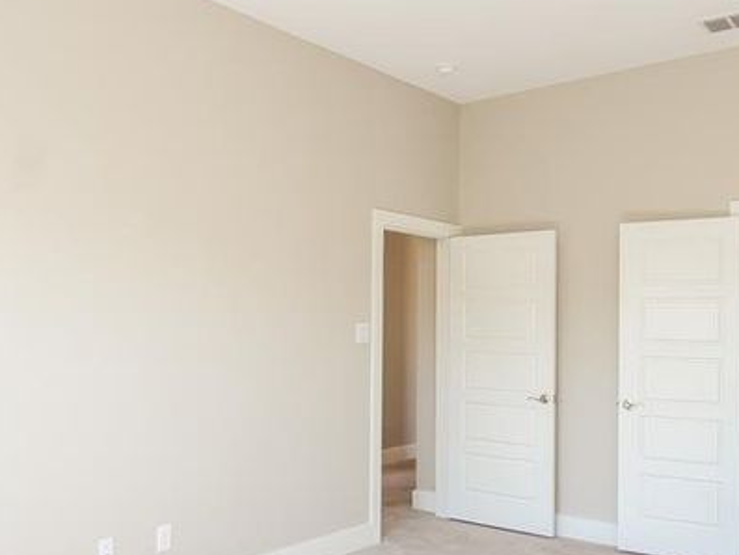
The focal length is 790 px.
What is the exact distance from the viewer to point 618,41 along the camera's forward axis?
15.4 feet

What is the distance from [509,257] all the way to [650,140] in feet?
3.92

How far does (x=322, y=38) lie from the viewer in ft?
15.5

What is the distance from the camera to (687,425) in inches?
186

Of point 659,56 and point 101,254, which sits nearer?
point 101,254

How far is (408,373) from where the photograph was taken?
8325 mm

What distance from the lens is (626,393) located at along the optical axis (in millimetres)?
4943

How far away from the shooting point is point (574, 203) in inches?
212

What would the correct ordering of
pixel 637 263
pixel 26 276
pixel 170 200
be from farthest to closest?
pixel 637 263
pixel 170 200
pixel 26 276

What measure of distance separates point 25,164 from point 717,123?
389 cm

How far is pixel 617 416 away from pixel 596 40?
235 cm

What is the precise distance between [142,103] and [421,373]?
10.2 feet

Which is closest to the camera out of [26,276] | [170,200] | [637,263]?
[26,276]

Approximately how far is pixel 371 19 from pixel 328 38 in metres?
0.39

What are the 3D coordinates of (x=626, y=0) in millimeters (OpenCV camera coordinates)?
(1322, -1411, 4110)

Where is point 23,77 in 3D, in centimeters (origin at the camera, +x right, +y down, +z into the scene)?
(-144, -83, 336)

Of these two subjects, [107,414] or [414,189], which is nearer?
[107,414]

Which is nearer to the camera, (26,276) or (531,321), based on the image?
(26,276)

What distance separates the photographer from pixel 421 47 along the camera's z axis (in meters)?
4.81

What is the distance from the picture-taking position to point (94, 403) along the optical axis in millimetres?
3545

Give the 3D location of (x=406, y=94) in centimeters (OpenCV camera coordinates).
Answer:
(26, -125, 551)

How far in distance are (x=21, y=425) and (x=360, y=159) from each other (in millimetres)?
2669

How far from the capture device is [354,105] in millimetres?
5067
